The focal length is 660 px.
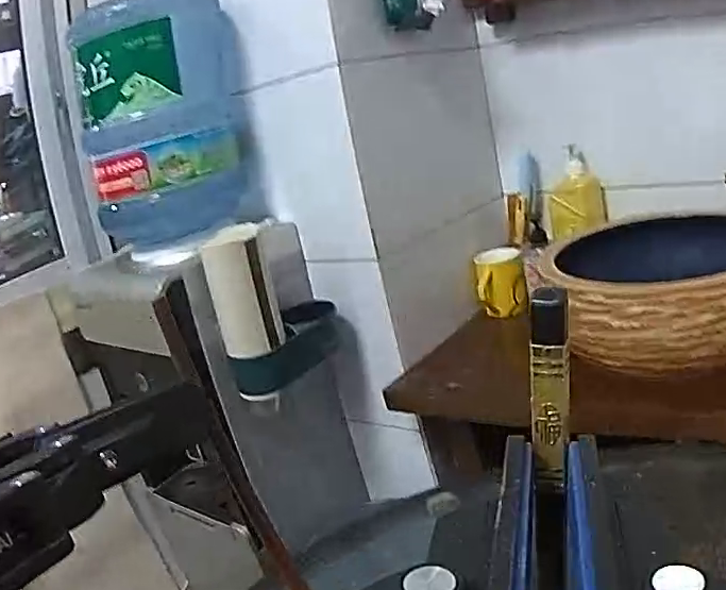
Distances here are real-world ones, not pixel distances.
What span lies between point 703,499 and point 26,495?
60.6 centimetres

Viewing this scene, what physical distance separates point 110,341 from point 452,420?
0.570 metres

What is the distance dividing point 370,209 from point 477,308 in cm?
33.1

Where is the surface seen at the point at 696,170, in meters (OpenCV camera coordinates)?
(0.568, -0.220, 1.010)

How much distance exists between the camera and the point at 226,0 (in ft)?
3.354

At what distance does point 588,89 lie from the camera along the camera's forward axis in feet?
3.571

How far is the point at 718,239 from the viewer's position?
2.979 feet

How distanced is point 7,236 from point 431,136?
810 mm

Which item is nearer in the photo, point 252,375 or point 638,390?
point 638,390

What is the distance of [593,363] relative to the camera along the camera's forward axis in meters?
0.828

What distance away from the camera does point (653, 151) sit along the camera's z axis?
1.049 m

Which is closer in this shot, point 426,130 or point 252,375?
point 252,375

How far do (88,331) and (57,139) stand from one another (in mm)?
354

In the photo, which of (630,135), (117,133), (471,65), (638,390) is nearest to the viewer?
(638,390)

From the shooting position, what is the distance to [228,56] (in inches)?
40.28

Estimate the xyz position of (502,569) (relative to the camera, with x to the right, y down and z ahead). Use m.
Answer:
(0.017, 0.037, 0.081)

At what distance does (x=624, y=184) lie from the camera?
110.6cm

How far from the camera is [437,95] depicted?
110.0 cm

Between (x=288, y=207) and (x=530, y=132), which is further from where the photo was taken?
(x=530, y=132)

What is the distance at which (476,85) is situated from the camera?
1194mm

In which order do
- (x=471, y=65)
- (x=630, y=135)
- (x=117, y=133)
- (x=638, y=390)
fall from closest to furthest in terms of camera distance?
(x=638, y=390)
(x=117, y=133)
(x=630, y=135)
(x=471, y=65)

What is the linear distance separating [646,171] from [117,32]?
0.916 metres

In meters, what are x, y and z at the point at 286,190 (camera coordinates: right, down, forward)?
(-0.130, -0.168, 1.071)
